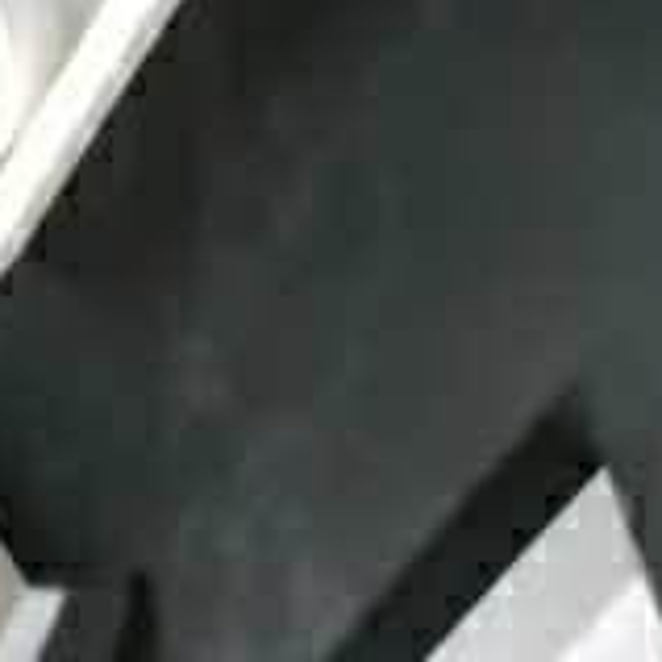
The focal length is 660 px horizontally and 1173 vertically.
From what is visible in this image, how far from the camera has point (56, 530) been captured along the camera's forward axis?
20.1 cm

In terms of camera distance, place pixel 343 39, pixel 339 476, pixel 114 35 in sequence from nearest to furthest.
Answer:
pixel 114 35 → pixel 343 39 → pixel 339 476

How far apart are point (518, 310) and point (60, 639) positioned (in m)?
0.130

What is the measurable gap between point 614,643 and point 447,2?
99 mm

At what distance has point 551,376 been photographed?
179 mm

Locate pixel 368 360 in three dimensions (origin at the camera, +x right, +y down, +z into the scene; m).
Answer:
(0.010, 0.005, 0.182)

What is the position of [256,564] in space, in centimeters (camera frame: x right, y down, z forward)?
(-2.2, 3.9, 19.9)

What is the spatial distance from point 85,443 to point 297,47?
89 mm

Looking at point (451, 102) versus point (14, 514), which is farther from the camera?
point (14, 514)

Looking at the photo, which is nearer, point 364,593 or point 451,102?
point 451,102

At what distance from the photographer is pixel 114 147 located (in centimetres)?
17.4

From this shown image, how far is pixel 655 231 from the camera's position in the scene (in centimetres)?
16.8

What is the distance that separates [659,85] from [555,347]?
46 millimetres

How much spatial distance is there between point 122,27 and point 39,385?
0.259 feet

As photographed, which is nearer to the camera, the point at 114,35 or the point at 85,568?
the point at 114,35

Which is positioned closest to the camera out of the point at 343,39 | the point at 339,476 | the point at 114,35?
the point at 114,35

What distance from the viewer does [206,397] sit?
0.188 m

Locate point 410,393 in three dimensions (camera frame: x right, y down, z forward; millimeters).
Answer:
(22, 10, 183)

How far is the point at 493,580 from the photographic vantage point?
0.194m

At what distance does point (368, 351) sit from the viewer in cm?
18.1

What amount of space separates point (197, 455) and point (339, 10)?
82 millimetres

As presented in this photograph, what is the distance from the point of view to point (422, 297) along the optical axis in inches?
6.96

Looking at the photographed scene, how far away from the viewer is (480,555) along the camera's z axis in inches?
7.58
